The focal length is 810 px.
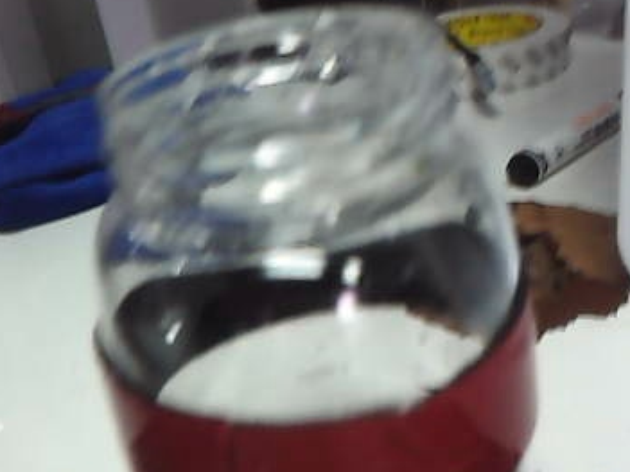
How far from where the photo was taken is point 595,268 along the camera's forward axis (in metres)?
0.318

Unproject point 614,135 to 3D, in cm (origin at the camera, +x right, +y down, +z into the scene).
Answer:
(15.5, -5.2, 42.9)

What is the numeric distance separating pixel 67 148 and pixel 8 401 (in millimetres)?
184

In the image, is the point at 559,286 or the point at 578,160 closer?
the point at 559,286

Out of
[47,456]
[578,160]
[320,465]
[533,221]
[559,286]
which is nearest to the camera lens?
[320,465]

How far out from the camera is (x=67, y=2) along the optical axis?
3.745 m

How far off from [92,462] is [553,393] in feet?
0.482

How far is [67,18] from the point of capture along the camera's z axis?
12.351 ft

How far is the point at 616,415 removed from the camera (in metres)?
0.240

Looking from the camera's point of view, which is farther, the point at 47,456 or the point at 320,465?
the point at 47,456

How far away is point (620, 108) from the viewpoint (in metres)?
0.433

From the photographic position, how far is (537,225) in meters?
0.357

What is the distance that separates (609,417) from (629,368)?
25mm

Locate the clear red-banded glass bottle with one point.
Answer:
(323, 399)

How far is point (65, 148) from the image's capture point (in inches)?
17.37

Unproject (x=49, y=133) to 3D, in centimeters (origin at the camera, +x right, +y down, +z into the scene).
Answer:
(-14.5, -5.6, 45.2)

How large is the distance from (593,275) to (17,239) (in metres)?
0.280

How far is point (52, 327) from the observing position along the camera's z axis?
0.334 metres
